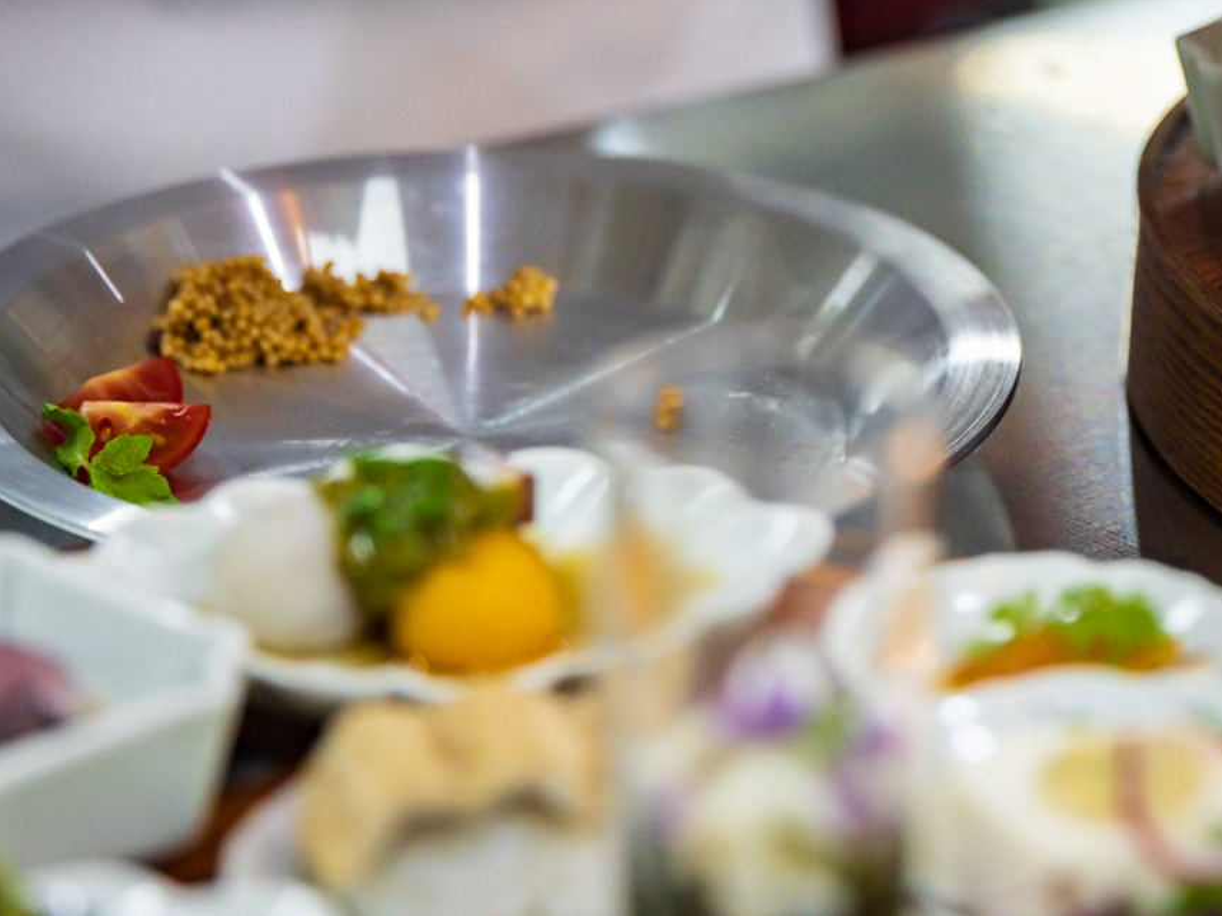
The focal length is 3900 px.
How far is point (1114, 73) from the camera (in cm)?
100.7
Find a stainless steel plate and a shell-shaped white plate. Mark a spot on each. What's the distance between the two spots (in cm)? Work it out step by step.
Stainless steel plate: pixel (458, 225), depth ≈ 86.4 cm
Shell-shaped white plate: pixel (560, 528), depth ≈ 66.4 cm
Difference across the image ≈ 6.9 cm
Depth difference = 86.4 - 66.4 = 20.0 cm
Total distance = √(difference across the image² + depth difference²) = √(6.9² + 20.0²) = 21.2 cm
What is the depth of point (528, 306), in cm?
83.9
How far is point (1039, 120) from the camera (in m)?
0.976
